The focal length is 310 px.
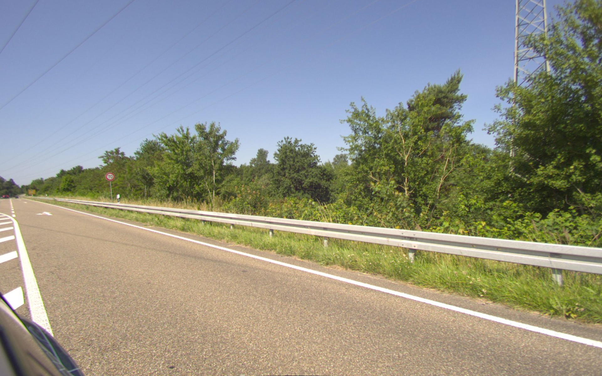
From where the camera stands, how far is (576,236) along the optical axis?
643 centimetres

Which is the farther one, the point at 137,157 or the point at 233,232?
the point at 137,157

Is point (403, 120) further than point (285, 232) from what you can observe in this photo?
Yes

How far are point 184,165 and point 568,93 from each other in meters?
22.6

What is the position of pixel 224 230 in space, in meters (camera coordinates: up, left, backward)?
(-1.33, 2.23, -9.72)

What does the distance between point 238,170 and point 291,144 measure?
51.0ft

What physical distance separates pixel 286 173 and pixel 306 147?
396 centimetres

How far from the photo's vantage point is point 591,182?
801 centimetres

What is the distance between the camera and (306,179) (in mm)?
35913

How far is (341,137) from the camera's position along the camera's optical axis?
46.0 ft

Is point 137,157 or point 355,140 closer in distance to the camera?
point 355,140

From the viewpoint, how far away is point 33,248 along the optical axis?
8262 millimetres

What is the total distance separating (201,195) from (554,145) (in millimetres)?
21873

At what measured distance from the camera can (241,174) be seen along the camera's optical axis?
22.9 meters

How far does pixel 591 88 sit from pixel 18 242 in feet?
51.3

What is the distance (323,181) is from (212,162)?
55.1 ft

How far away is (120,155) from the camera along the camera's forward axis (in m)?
53.3

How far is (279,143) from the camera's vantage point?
3897 cm

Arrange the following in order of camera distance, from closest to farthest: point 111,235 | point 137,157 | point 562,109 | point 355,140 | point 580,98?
point 580,98 < point 562,109 < point 111,235 < point 355,140 < point 137,157

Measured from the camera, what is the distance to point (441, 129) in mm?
12208

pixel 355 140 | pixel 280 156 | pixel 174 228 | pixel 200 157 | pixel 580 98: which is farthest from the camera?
pixel 280 156

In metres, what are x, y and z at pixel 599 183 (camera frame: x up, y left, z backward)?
(0.08, -7.66, -7.89)

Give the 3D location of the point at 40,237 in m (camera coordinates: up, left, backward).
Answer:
(-1.66, 8.62, -10.55)
